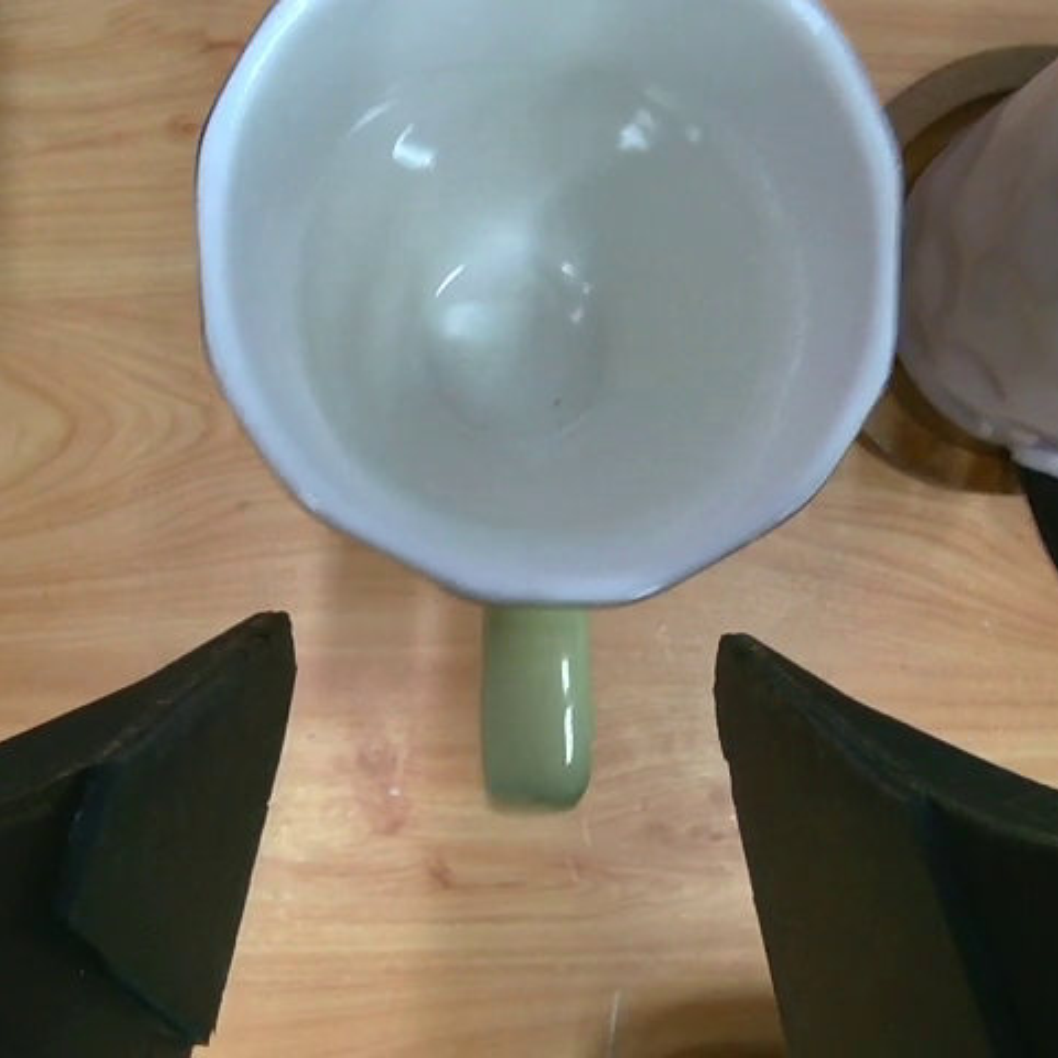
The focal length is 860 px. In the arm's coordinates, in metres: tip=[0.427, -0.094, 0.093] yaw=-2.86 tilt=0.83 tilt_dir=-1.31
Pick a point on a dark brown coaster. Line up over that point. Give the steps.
Dark brown coaster: pixel (911, 435)
Where the gripper would land: (497, 595)
Gap right in the picture ≈ 0.103 m
Gap up in the picture ≈ 0.044 m
Picture right, in the arm's axes = (cos(yaw), sin(yaw)) = (cos(-2.86), sin(-2.86)) = (-0.961, -0.278)
Picture up, in the arm's axes = (-sin(yaw), cos(yaw)) = (0.278, -0.961)
Move = gap right · picture right + gap up · picture up = 0.103 · (-0.961, -0.278) + 0.044 · (0.278, -0.961) = (-0.087, -0.071) m
New position = tip + move = (0.427, -0.094) + (-0.087, -0.071) = (0.340, -0.165) m
Distance to move = √((-0.087)² + (-0.071)²) = 0.112 m
Lined up before the move (within 0.02 m)? 0.112 ≥ 0.02, so no
